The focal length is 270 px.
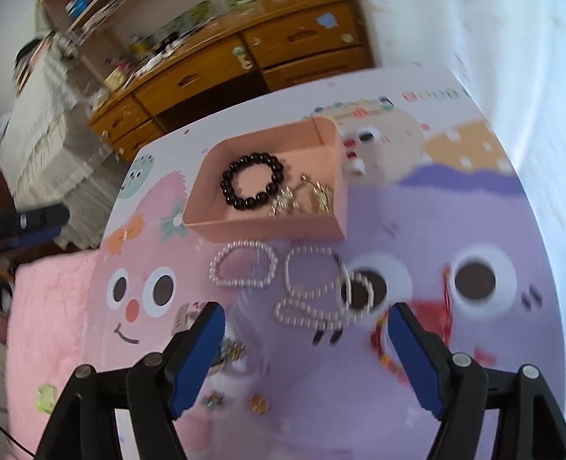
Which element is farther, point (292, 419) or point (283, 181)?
point (283, 181)

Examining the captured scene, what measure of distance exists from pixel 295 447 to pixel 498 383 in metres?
0.195

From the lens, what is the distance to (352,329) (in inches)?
8.16

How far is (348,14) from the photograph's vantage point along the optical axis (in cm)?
54.8

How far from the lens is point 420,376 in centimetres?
6.9

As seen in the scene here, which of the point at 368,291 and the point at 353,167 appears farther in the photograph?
the point at 353,167

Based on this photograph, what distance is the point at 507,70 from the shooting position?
15.6cm

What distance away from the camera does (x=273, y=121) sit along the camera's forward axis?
1.269 feet

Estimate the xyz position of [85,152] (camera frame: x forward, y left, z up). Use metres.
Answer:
(1.016, 0.993, 0.382)

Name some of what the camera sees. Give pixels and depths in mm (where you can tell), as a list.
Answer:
- black bead bracelet [245,202]
- red cord bracelet [386,344]
- pink open box [262,224]: 250 mm

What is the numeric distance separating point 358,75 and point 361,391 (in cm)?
43.7

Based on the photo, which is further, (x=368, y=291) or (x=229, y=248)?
(x=229, y=248)

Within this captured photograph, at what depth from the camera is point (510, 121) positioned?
18.7cm

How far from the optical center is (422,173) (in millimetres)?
248

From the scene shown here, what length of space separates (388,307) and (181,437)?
26.2 cm

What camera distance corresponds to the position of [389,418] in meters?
0.160

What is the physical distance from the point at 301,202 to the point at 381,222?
0.292ft

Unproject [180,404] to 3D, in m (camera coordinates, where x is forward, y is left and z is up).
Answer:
(0.064, 0.032, -0.052)
